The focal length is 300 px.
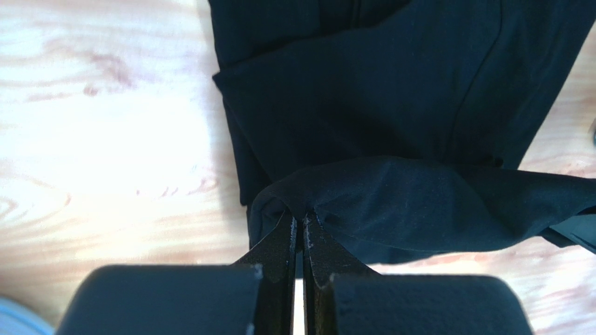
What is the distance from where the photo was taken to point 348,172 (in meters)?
0.166

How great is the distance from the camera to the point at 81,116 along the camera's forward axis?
18.6cm

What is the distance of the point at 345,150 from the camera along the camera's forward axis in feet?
0.758

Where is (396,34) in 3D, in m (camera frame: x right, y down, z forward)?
(0.065, -0.094, 0.207)

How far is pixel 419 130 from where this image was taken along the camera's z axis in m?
0.250

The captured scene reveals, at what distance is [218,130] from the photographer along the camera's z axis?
211mm

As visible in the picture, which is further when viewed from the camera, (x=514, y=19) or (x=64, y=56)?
(x=514, y=19)

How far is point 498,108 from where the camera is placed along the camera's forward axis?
25.6 centimetres

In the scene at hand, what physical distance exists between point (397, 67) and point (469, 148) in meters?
0.106

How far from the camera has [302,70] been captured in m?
0.204

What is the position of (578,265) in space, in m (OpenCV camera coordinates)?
(0.391, 0.134, 0.423)

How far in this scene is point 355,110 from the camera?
0.226 m

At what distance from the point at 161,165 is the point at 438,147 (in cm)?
22.3

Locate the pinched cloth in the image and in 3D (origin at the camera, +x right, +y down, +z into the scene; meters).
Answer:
[391,202], at (0.052, 0.019, 0.176)

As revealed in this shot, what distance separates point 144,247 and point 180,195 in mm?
58

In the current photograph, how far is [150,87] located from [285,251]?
0.507 ft

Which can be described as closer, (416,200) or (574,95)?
(416,200)

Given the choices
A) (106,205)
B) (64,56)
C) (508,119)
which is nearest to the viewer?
(64,56)
